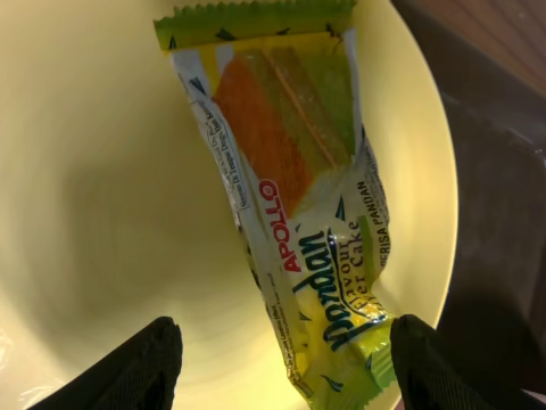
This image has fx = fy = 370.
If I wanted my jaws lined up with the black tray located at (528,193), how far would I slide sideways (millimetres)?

124 mm right

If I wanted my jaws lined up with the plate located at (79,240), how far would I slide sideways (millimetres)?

57 mm left

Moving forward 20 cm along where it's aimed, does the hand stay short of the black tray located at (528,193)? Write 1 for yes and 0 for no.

0

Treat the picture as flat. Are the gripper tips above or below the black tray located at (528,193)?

below

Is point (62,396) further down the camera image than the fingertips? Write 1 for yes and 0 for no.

1

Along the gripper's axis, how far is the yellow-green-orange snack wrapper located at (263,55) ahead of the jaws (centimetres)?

4 cm

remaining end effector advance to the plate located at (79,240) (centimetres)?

2 cm

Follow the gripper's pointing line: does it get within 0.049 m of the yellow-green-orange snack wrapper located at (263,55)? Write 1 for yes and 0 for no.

0

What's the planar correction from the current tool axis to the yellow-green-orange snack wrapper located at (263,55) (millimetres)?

5 mm left, 65 mm up

